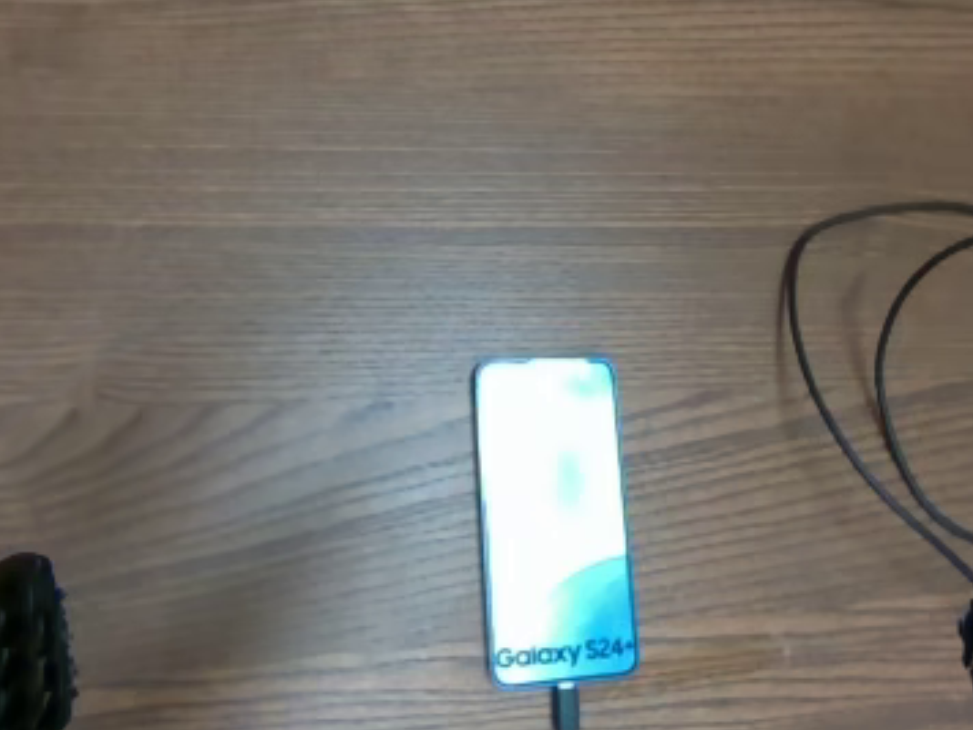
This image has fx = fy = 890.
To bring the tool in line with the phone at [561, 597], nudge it right.
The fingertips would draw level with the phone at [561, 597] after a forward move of 26 centimeters.
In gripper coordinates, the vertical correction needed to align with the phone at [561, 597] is 26 centimeters down.
